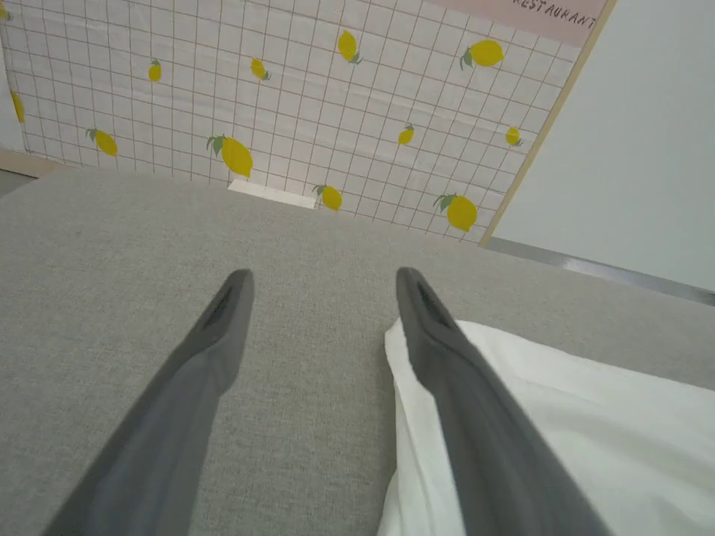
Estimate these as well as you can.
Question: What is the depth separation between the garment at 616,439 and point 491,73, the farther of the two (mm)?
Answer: 550

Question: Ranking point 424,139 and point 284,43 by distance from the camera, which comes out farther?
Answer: point 424,139

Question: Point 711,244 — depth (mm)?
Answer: 1271

